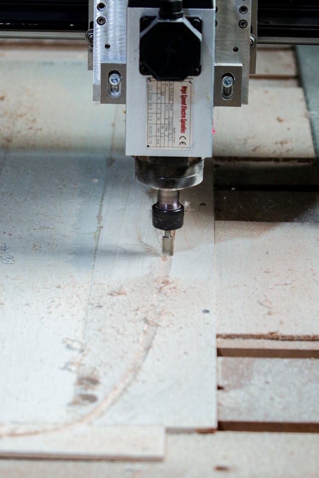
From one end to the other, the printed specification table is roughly 9 centimeters.
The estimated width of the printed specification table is 6 centimeters.
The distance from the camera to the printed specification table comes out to 125 centimeters.
